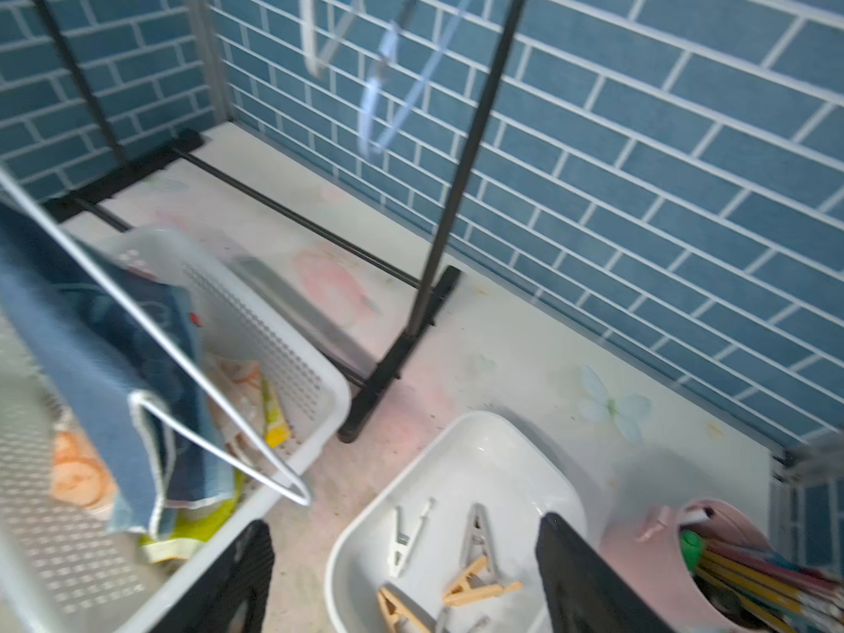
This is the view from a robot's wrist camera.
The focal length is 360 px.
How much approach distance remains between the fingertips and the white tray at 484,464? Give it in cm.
25.9 cm
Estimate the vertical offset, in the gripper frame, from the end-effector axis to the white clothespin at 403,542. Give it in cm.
down by 27.0 cm
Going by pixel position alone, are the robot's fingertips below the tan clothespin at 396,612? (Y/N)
N
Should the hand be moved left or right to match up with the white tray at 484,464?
right
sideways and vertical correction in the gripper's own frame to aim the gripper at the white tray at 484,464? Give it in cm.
right by 10.5 cm, down by 24.6 cm
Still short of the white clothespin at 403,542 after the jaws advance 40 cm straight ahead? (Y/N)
N
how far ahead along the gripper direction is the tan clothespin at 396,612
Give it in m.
0.129 m
